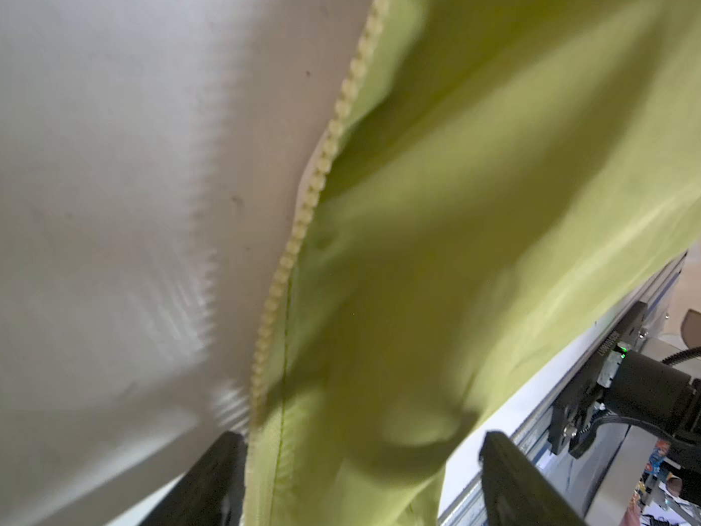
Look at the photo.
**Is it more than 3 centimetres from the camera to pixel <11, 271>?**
Yes.

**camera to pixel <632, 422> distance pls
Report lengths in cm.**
Roughly 31.5 centimetres from the viewpoint.

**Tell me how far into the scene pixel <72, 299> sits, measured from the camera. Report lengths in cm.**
Roughly 7.0 centimetres from the viewpoint.

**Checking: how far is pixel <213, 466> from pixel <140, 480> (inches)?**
1.1 inches or so.

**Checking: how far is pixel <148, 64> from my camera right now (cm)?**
Around 6.3 centimetres.

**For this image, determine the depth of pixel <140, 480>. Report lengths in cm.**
I'd say 9.1 centimetres.

